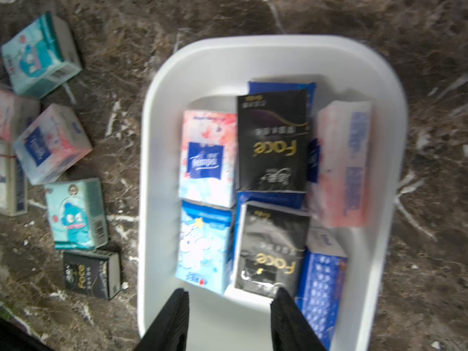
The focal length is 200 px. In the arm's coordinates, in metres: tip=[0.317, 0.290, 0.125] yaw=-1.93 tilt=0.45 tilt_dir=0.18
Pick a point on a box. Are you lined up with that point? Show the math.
Box: at (270, 44)
Going straight down, the gripper lands at: (246, 247)
Gap right in the image ≈ 0.015 m
Gap up in the image ≈ 0.123 m
Image right, in the arm's axes = (cos(yaw), sin(yaw)) = (cos(-1.93), sin(-1.93)) = (-0.352, -0.936)
Image up, in the arm's axes = (-sin(yaw), cos(yaw)) = (0.936, -0.352)
Move = gap right × image right + gap up × image up = 0.015 × (-0.352, -0.936) + 0.123 × (0.936, -0.352) = (0.110, -0.057) m
Target = tip + move = (0.317, 0.290) + (0.110, -0.057) = (0.427, 0.233) m
Distance to move = √(0.110² + (-0.057)²) = 0.124 m
Lined up (within 0.02 m)? 0.124 ≥ 0.02, so no
